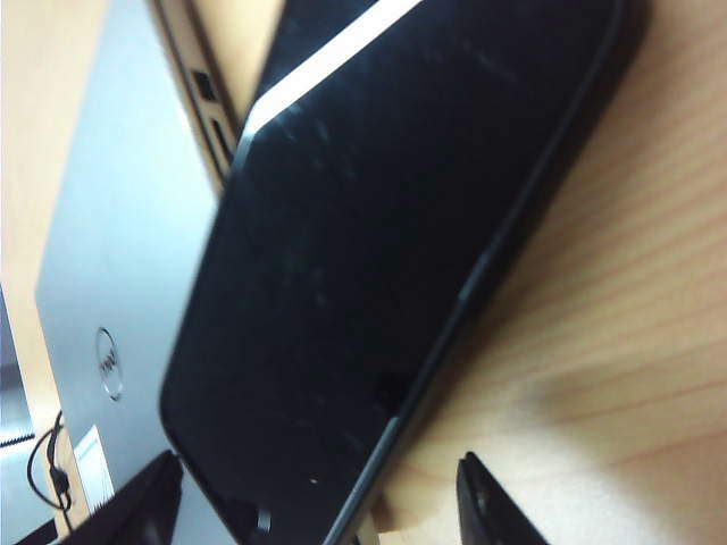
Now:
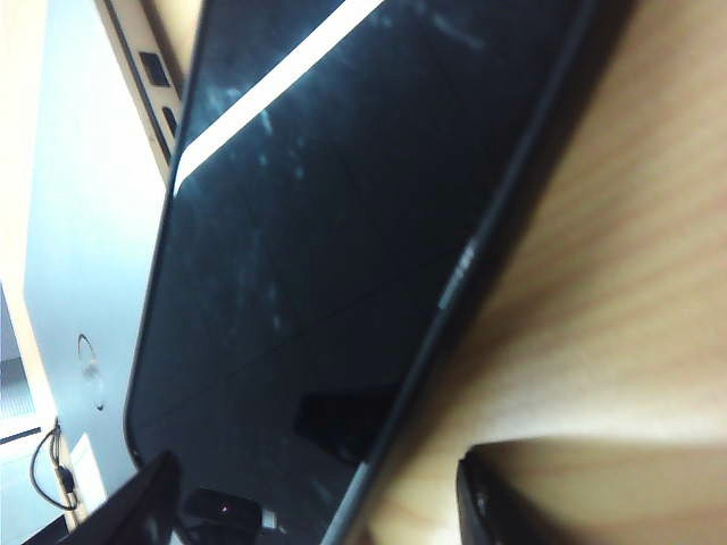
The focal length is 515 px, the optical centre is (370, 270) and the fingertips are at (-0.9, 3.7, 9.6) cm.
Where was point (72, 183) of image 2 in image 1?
[108, 186]
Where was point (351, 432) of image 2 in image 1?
[384, 388]
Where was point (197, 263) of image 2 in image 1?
[247, 253]
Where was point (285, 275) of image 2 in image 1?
[328, 262]
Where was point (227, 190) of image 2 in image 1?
[280, 188]
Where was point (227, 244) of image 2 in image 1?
[278, 235]
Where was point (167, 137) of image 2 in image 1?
[214, 145]
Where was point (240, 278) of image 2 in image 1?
[287, 263]
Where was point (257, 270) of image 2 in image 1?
[304, 256]
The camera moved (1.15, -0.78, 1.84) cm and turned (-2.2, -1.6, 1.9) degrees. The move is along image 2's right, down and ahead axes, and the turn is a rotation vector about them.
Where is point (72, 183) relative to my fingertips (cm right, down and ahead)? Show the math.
Match in image 1: (108, 186)
Lens distortion: small
Without the rotation = (108, 186) rotated by (2.2, 1.6, -1.9) degrees = (121, 175)
Parallax in x = 121 - 72 = 49 px
Pixels from centre = 121 - 370 = -249 px
Depth = (focal length × move right - pixels from centre × move ahead) / parallax = (515 × 1.15 - (-249) × 1.84) / 49 = (592.25 - (-458.16)) / 49 = 1050.41 / 49 = 21.4 cm
Right of the camera = (x - centre x) × depth / focal length = (72 - 370) × 21.4 / 515 = -12.4 cm
Down from the camera = (y - centre y) × depth / focal length = (183 - 270) × 21.4 / 515 = -3.6 cm
From the fingertips = (right, down, depth) - fingertips = (-12.4, -3.6, 21.4) - (-0.9, 3.7, 9.6) = (-11.5, -7.3, 11.8) cm
Is that point where the fingertips would close? no
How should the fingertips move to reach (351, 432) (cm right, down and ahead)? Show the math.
Match in image 1: (384, 388)
Lens distortion: small
Without the rotation = (384, 388) rotated by (2.2, 1.6, -1.9) degrees = (402, 367)
Parallax in y = 367 - 432 = -65 px
Pixels from centre = 367 - 270 = 97 px
Depth = (focal length × move down - pixels from centre × move ahead) / parallax = (515 × (-0.78) - 97 × 1.84) / (-65) = (-401.7 - 178.48) / (-65) = -580.18 / (-65) = 8.9 cm
Right of the camera = (x - centre x) × depth / focal length = (351 - 370) × 8.9 / 515 = -0.3 cm
Down from the camera = (y - centre y) × depth / focal length = (432 - 270) × 8.9 / 515 = 2.8 cm
From the fingertips = (right, down, depth) - fingertips = (-0.3, 2.8, 8.9) - (-0.9, 3.7, 9.6) = (0.6, -0.9, -0.7) cm
Is that point where the fingertips would close? maybe
